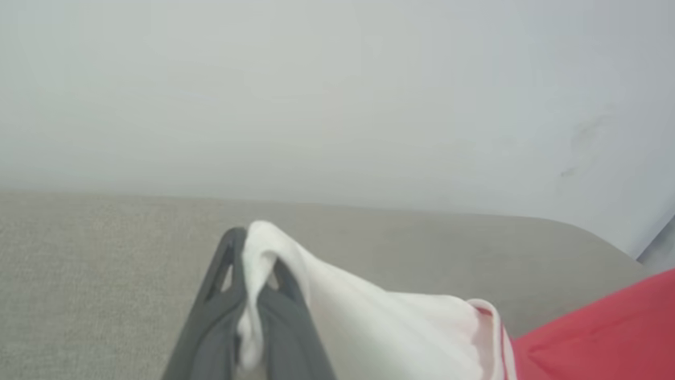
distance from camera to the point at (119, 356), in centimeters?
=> 23.3 centimeters
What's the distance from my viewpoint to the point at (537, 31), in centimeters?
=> 68.9 centimeters
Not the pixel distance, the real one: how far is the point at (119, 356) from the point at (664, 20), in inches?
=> 38.7 inches
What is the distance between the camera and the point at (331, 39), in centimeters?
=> 56.5 centimeters
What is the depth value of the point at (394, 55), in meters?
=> 0.614 meters
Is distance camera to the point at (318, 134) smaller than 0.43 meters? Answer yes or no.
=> no
